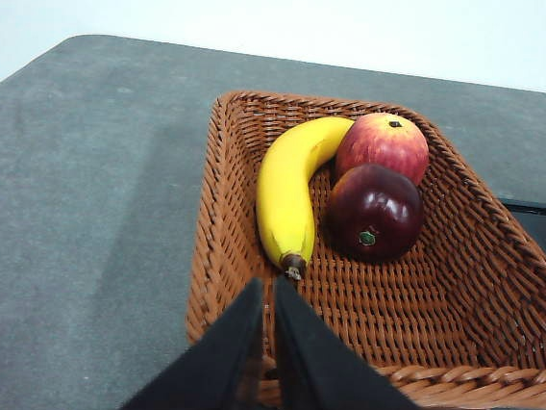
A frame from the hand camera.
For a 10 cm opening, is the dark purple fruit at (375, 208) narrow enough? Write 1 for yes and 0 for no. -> 1
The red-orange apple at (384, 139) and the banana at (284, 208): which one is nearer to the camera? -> the banana
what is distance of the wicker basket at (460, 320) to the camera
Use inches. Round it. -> 11 in
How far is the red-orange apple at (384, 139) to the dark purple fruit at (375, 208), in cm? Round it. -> 7 cm
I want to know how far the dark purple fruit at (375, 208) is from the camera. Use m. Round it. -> 0.27 m
